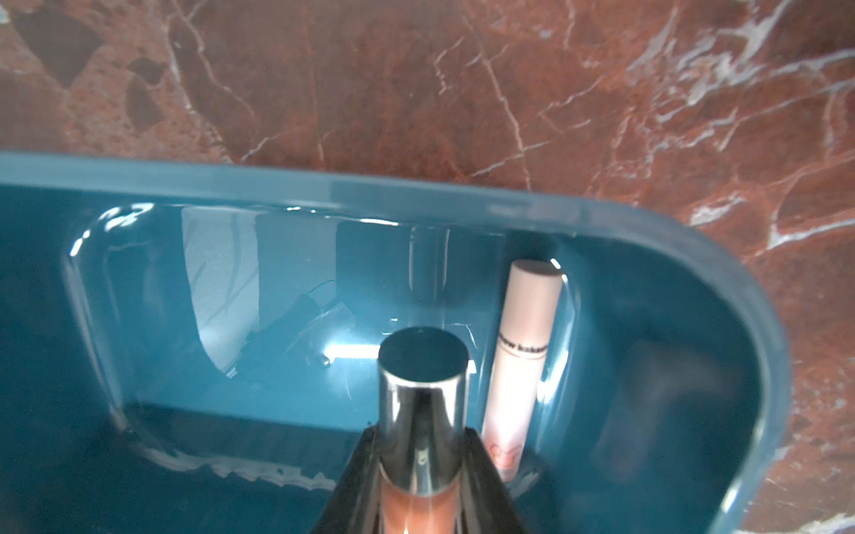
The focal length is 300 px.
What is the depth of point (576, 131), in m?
0.108
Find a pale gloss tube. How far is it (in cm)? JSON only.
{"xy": [535, 282], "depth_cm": 10.6}
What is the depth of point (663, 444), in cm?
8.8
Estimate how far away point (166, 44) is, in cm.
10.7
